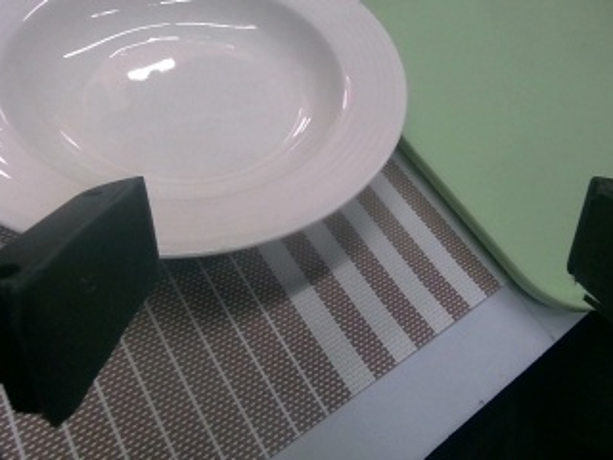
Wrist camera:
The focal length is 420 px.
What's the depth to the striped placemat at pixel (315, 326) (meters)? If something is missing from the image, reply 'n/a'. About 0.173 m
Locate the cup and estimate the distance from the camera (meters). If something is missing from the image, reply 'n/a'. n/a
